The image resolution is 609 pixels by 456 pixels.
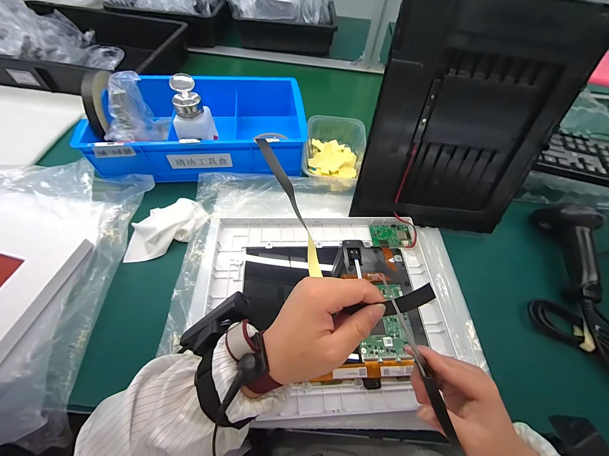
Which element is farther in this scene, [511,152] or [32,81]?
[32,81]

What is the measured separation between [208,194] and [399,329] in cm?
34.0

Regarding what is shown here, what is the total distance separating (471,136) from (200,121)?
0.39 metres

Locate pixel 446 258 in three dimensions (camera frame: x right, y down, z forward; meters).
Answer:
(0.222, 0.047, 0.408)

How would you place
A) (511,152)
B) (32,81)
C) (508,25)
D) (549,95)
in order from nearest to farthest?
1. (508,25)
2. (549,95)
3. (511,152)
4. (32,81)

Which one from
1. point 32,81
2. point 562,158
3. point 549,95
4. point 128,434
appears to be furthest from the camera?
point 32,81

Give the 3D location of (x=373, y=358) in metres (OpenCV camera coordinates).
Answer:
(0.081, 0.154, 0.308)

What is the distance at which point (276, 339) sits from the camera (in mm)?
196

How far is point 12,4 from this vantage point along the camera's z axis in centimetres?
57.0

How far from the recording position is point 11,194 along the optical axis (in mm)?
411

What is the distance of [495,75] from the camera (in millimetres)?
313

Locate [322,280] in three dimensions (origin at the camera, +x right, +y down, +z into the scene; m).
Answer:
(0.014, 0.040, 0.198)

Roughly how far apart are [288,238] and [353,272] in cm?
10.9

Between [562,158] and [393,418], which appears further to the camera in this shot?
[562,158]

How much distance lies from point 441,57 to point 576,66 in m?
0.16

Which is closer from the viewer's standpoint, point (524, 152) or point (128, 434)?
point (128, 434)

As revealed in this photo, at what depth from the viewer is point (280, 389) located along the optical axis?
22.3cm

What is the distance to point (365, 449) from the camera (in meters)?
0.33

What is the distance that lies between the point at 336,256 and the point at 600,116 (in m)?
0.71

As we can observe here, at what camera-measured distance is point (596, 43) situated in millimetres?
289

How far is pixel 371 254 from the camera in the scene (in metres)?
0.39

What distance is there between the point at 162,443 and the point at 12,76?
0.80 meters

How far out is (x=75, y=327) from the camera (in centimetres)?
31.8
